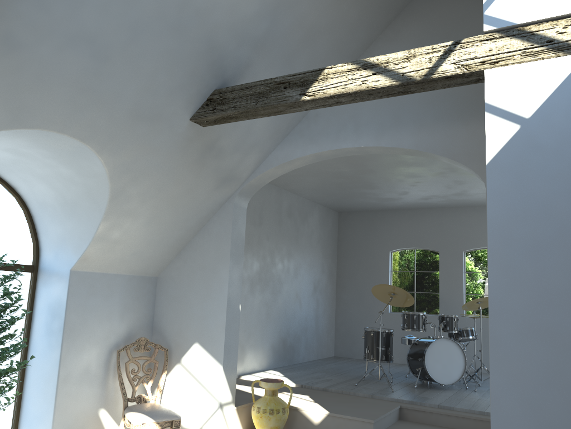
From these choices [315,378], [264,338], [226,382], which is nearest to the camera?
[226,382]

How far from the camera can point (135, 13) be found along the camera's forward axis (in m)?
3.22

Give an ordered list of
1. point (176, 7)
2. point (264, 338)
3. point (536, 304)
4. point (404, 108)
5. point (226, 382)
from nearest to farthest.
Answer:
point (536, 304) → point (176, 7) → point (404, 108) → point (226, 382) → point (264, 338)

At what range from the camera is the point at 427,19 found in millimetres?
4629

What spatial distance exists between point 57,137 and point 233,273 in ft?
7.73

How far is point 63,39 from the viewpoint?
3.07m

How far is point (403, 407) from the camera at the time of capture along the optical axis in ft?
18.8

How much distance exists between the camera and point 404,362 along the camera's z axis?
926 cm

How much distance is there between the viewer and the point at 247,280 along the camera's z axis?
7383 millimetres

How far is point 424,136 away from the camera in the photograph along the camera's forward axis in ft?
14.6

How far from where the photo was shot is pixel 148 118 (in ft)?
12.9

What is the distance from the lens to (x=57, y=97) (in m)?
3.34

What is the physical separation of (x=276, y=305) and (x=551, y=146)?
19.2 ft

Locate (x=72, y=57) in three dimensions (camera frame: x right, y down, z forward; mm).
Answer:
(-1375, -1012, 3187)

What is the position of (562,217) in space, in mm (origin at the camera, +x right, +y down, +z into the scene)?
(1510, 17, 2691)

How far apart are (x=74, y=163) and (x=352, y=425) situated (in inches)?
145

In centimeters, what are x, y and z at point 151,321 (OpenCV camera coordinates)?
(-153, 122, 566)

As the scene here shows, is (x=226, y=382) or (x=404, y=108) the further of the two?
(x=226, y=382)

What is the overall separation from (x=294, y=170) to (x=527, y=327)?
4.76 meters

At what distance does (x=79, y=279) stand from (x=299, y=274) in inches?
181

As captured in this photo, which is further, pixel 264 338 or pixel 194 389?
pixel 264 338

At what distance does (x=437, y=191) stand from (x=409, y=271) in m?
2.16
